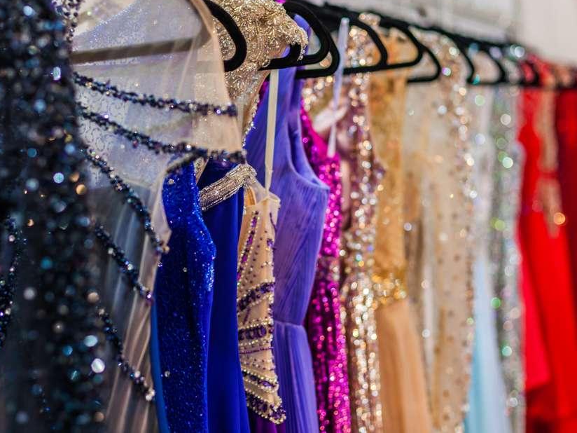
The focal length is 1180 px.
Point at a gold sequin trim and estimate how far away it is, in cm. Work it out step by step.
Pixel: (227, 186)
Opposite edges: (199, 204), (253, 168)
Size in the image = sqrt((253 - 199)^2 + (204 - 168)^2) = 65 px
Actual size: about 7.6 cm
Distance from the camera = focal length * actual size / size in the image = 1180 * 7.6 / 65 = 138.0 cm
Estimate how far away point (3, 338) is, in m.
1.19
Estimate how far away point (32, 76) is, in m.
1.07
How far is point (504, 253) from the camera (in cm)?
220.5
